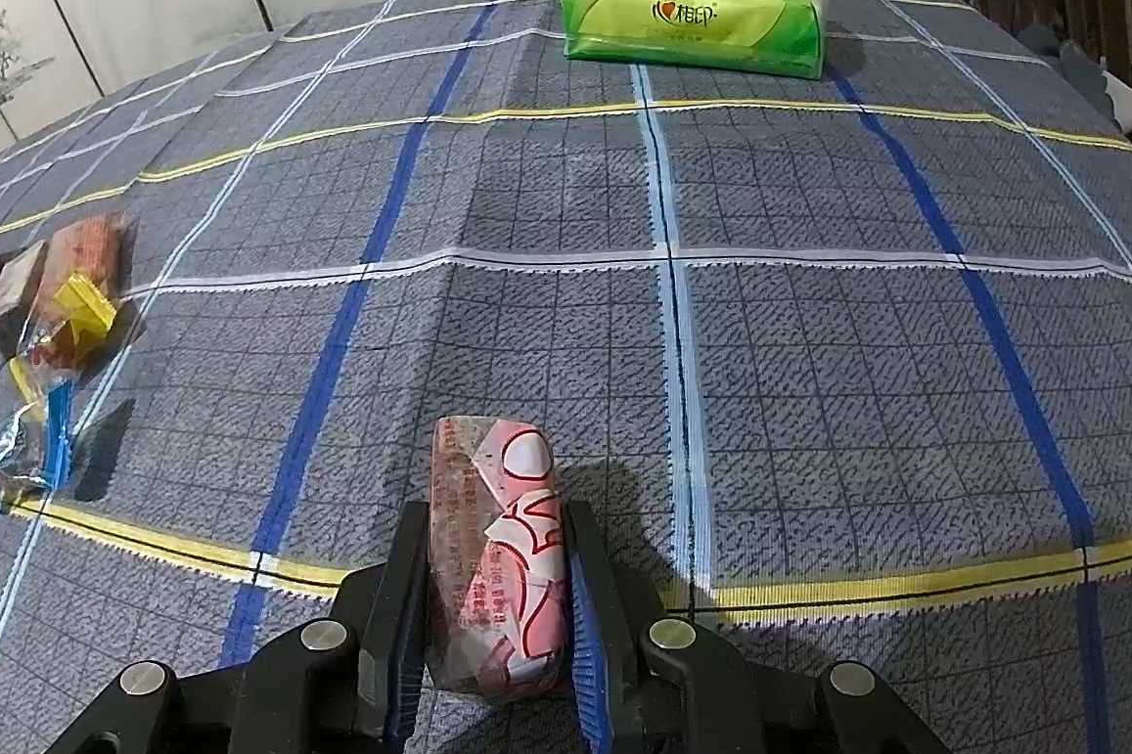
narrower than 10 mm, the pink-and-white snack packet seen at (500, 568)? no
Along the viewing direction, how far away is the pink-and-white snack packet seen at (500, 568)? Its depth is about 3.8 in.
